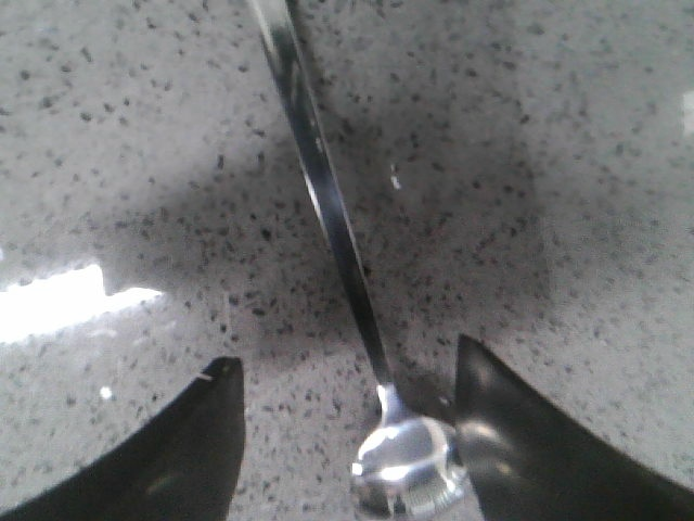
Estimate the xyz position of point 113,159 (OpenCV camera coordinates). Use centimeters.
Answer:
(-5.4, -2.1, 12.5)

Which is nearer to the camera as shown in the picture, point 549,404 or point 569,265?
point 549,404

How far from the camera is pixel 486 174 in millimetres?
138

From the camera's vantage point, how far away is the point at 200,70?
122 millimetres

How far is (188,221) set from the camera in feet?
0.430

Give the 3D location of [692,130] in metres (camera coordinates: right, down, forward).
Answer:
(0.092, -0.031, 0.142)

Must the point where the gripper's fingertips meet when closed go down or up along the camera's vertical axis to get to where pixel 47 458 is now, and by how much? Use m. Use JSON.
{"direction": "down", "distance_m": 0.024}

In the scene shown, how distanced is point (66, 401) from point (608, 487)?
128 millimetres

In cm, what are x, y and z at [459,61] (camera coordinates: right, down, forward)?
(2.8, -4.5, 13.0)

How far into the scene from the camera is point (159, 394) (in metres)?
0.142

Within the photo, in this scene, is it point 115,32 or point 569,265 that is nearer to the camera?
point 115,32

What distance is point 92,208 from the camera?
12.7 cm

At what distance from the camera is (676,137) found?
14.2 centimetres

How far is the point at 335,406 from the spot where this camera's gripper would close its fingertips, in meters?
0.037

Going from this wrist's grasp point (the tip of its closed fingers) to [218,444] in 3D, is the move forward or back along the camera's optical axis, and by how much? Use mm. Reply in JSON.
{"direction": "back", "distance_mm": 22}

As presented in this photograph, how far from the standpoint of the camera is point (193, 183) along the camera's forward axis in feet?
0.423

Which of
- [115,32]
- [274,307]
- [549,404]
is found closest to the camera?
[549,404]

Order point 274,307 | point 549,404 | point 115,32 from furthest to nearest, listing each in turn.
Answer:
1. point 274,307
2. point 115,32
3. point 549,404

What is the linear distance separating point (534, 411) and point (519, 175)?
7.1 cm

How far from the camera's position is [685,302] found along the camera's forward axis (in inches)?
6.15

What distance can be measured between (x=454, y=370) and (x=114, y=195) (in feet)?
0.332

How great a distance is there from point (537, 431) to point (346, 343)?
0.071 meters

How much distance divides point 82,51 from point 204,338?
7.3cm

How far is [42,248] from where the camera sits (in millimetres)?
128

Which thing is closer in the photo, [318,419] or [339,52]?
[339,52]

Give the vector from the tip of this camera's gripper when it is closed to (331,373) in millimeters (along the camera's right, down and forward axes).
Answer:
(-6, 3, 31)
